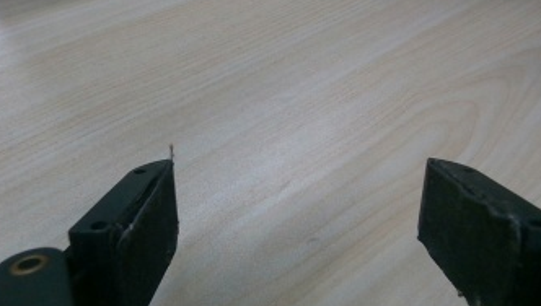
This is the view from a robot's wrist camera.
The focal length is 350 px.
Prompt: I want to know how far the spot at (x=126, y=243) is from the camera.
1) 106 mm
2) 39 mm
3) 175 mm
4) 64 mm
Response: 4

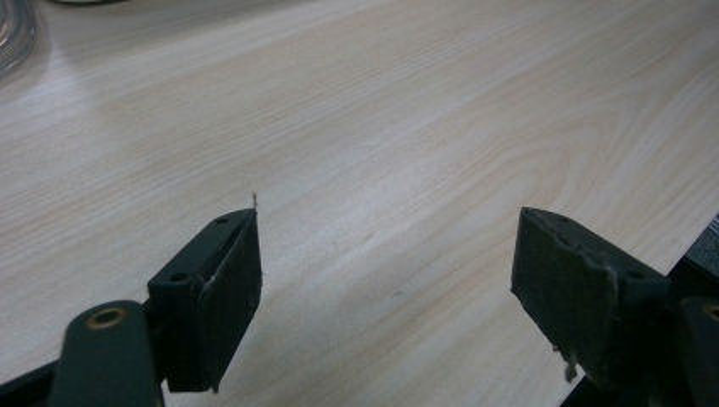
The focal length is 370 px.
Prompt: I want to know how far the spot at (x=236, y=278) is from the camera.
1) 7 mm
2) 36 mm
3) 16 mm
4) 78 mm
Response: 4

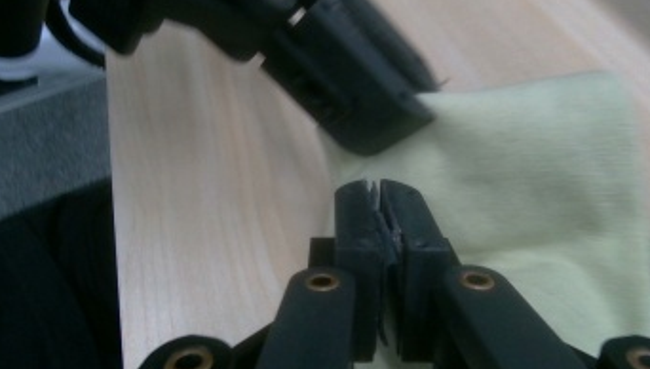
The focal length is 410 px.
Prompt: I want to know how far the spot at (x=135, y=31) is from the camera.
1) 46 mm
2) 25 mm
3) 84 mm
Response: 3

